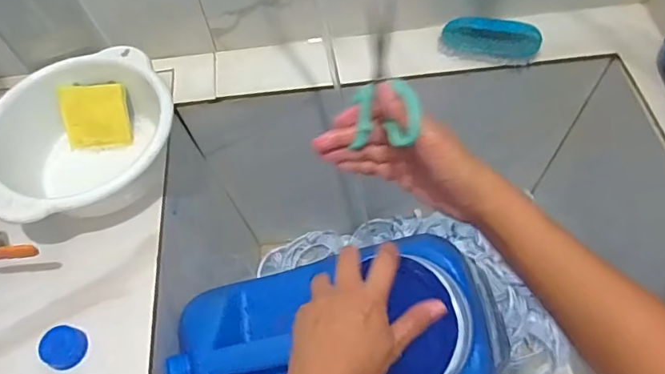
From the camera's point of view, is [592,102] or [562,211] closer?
[592,102]

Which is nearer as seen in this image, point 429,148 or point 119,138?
point 429,148

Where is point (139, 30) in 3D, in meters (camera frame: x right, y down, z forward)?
(-0.256, -0.208, 0.670)

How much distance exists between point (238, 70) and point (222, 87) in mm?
36

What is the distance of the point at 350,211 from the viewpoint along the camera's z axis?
96.2cm

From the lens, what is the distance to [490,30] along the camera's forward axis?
0.64 m

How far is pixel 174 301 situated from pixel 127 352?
9.2 centimetres

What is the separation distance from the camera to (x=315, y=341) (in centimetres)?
37.3

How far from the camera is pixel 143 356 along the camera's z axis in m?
0.49

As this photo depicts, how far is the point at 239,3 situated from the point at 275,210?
0.44m

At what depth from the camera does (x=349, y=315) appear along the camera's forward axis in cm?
38.2

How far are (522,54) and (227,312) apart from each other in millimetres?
477

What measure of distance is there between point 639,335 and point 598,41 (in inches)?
19.13

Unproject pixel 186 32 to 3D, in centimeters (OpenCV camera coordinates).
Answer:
(-19.8, -20.9, 68.4)

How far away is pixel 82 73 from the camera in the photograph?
0.61 m

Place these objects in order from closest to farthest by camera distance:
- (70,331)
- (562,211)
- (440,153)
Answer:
(440,153) < (70,331) < (562,211)

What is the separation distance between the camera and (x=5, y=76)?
0.69 metres

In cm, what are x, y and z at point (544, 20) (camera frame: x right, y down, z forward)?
(29.0, -22.7, 69.3)

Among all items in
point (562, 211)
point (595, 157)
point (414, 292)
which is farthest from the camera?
point (562, 211)

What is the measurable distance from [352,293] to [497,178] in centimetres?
14.1

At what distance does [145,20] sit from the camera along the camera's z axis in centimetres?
66.4

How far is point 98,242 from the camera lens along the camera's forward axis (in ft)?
1.86

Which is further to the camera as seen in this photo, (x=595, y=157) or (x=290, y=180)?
(x=290, y=180)
